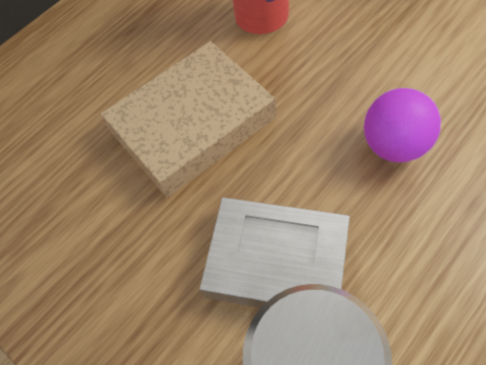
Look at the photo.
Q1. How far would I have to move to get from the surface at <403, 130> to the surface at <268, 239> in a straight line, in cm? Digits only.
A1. 12.5

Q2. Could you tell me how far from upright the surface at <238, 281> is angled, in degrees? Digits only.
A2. 90

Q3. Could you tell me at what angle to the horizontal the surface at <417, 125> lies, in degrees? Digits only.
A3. 36

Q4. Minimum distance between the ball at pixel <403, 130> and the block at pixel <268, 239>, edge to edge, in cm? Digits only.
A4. 5.7

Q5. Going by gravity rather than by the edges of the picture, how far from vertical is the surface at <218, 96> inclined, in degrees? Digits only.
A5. 90

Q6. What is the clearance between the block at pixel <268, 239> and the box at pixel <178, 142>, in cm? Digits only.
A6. 3.9

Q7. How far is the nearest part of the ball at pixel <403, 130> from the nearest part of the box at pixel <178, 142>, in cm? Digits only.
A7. 7.4

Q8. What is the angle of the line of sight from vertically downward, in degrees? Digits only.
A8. 29

